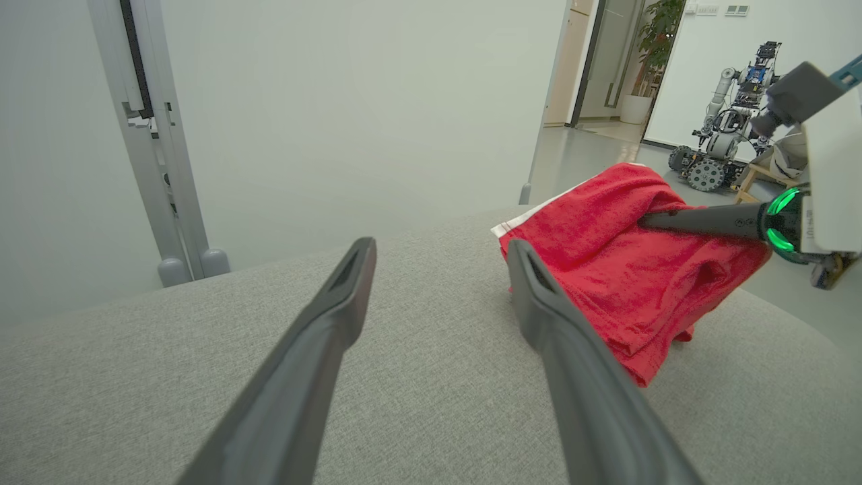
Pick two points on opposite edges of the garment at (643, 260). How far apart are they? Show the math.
Actual size ≈ 13.6 cm
Endpoints: (569, 190), (702, 316)
Size in pixels = √((702 - 569)² + (316 - 190)²) = 183 px
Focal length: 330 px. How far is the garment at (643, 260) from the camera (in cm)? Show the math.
Depth = focal length × actual size / size in pixels = 330 × 13.6 / 183 = 24.5 cm
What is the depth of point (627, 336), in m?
0.23
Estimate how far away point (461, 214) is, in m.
1.01
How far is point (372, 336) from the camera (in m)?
0.27
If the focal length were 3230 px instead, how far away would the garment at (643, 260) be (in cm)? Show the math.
Depth = focal length × actual size / size in pixels = 3230 × 13.6 / 183 = 240.0 cm
